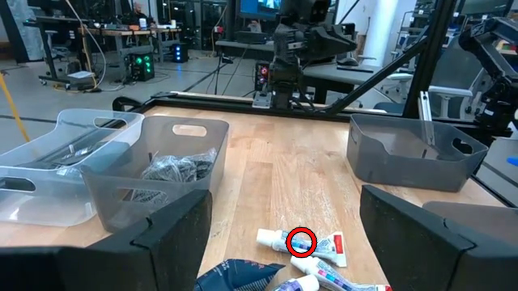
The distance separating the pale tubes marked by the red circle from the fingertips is 21.1 centimeters.
